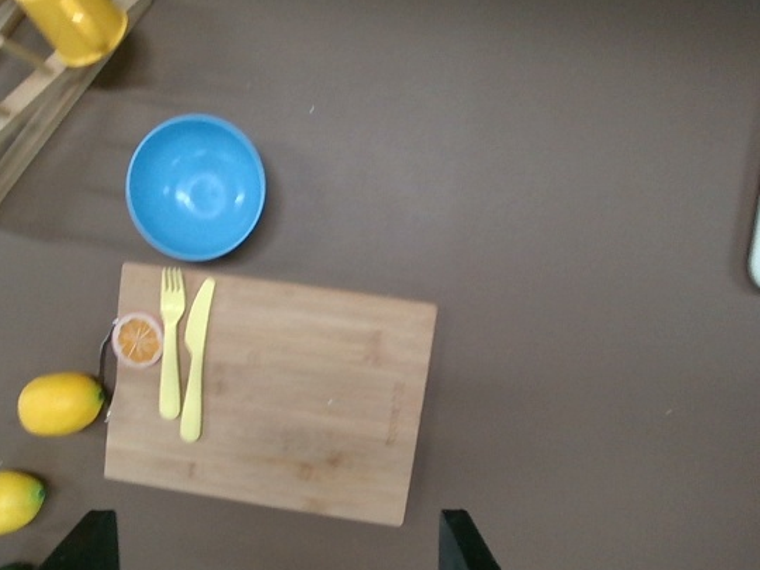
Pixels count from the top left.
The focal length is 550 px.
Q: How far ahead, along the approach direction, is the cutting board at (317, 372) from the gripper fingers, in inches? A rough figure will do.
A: 16 in
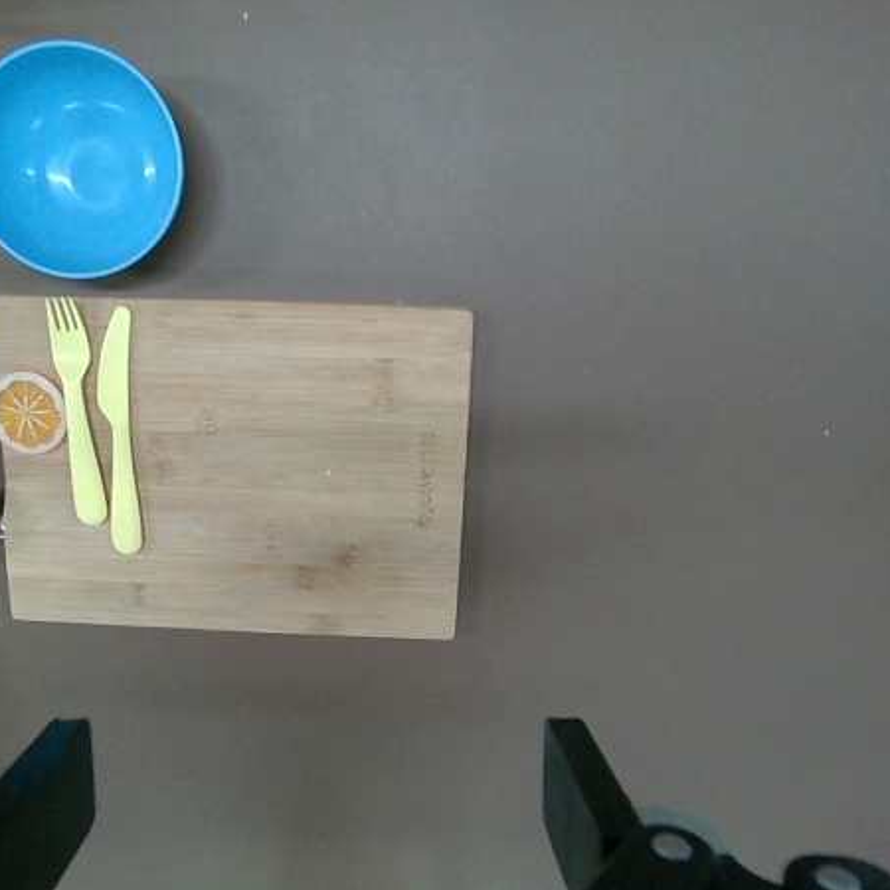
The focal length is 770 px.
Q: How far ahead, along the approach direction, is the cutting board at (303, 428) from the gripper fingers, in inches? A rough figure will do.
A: 15 in
